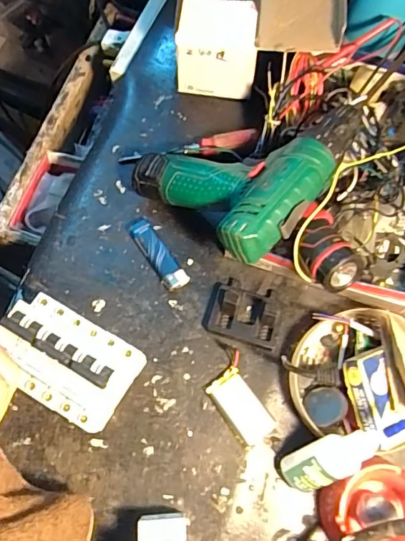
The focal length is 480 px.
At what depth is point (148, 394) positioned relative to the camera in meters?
0.453

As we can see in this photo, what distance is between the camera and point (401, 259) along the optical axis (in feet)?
1.572

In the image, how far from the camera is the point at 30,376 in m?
0.415

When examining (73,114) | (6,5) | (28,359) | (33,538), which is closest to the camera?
(33,538)

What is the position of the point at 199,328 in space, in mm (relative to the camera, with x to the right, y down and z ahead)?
(-2, 57, 474)

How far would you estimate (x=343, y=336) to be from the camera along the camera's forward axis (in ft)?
1.502

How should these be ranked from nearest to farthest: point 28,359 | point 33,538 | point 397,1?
point 33,538 < point 28,359 < point 397,1

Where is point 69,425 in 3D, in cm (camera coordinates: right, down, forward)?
(-12.1, 14.2, 44.6)

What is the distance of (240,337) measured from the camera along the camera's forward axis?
18.14 inches

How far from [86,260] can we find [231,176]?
0.574ft

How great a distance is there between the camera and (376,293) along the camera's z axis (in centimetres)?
45.1

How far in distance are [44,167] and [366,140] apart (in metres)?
0.398

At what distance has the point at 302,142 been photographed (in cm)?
42.4

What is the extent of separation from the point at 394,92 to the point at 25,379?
1.611 feet

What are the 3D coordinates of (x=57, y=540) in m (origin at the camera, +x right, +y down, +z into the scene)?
(-0.095, 0.178, 0.321)

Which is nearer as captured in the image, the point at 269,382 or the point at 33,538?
the point at 33,538

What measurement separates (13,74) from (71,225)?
2.715ft

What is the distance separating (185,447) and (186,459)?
0.010 meters

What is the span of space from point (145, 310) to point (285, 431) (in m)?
0.178

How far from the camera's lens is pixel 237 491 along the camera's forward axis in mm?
426

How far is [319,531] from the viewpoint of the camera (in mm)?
419

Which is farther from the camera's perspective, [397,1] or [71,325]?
[397,1]

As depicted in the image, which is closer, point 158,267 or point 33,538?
point 33,538
